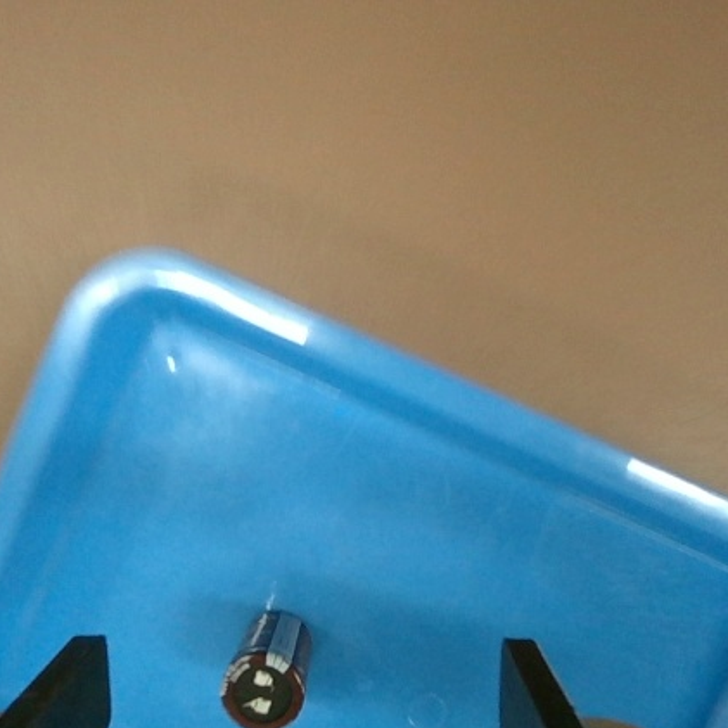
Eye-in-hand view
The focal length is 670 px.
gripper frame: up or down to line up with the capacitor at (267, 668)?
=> Down.
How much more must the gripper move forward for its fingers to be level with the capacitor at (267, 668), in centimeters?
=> Approximately 5.9 centimeters.
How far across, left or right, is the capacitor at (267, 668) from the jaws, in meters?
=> Left 0.016 meters.
